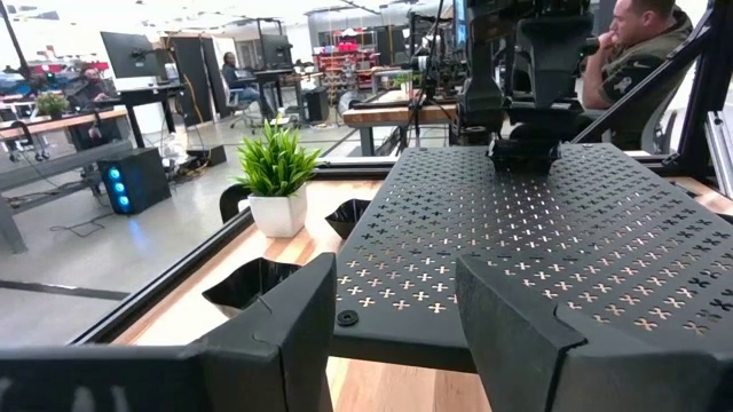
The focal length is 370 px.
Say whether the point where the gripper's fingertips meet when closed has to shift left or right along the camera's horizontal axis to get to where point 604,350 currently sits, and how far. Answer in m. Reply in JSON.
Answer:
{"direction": "right", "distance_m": 0.026}

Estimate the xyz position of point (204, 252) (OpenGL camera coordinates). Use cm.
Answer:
(-23.9, -6.3, -53.5)

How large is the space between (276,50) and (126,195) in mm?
2489

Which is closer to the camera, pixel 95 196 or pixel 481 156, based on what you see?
pixel 481 156

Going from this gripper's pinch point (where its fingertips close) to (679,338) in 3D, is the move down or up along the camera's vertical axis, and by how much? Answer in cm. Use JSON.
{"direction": "down", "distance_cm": 3.3}

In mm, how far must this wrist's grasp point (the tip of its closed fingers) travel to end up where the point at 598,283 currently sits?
129

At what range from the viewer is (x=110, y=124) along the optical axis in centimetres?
357.5

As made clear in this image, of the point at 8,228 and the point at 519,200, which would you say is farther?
the point at 8,228

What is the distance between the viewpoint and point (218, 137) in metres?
4.872

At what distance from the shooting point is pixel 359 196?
752 millimetres

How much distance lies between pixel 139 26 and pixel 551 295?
193.02 inches

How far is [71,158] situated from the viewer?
3.241 metres

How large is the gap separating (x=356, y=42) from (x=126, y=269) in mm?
3494

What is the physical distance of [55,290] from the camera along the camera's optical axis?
2.339m

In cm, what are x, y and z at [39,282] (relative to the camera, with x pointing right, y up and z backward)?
(-220.1, -49.0, -244.8)

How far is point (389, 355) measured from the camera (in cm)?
16.5

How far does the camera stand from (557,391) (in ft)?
0.199

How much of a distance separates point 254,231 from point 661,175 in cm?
75.5

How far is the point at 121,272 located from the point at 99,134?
1.799m

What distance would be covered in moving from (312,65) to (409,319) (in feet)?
16.338

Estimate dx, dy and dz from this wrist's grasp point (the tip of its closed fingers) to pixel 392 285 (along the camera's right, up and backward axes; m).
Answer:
(0.002, -0.022, -0.090)

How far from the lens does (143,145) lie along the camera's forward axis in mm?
3714

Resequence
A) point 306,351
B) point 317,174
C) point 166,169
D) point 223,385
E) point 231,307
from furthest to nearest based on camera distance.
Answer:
point 166,169 → point 317,174 → point 231,307 → point 306,351 → point 223,385

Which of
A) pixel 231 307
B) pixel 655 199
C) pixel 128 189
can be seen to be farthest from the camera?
pixel 128 189

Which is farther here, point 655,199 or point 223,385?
point 655,199

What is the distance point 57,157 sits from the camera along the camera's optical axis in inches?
129.30

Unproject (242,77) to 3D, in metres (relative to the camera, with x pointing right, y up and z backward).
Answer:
(-1.622, 1.684, -4.717)
